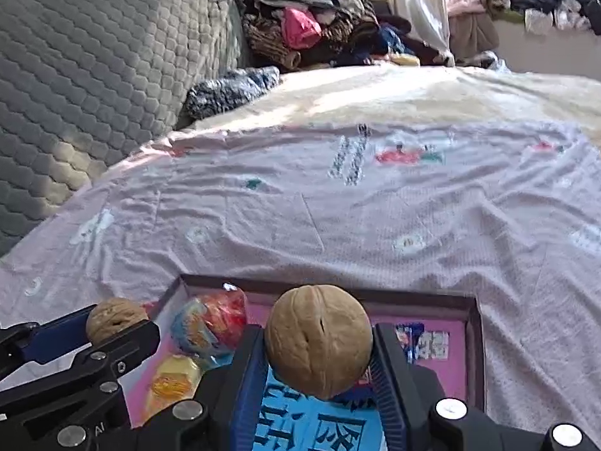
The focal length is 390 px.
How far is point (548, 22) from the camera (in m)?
1.964
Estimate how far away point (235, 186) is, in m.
0.617
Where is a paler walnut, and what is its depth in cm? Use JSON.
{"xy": [319, 340], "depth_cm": 10.6}
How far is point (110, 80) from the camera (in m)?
0.869
